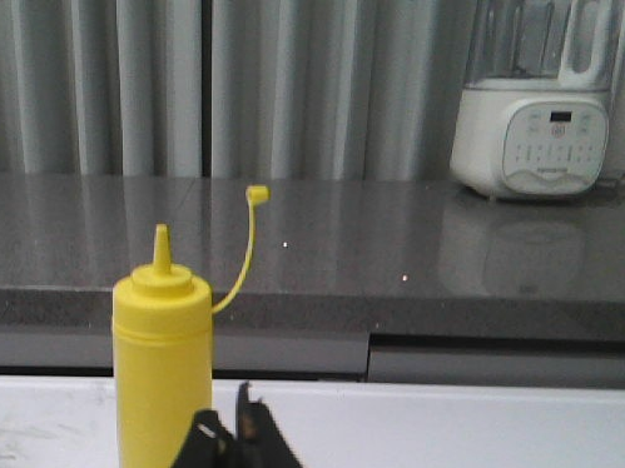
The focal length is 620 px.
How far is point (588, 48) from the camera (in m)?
0.924
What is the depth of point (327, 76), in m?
1.127
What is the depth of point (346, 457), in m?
0.495
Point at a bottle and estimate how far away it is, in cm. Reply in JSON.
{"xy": [163, 309], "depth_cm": 35.4}
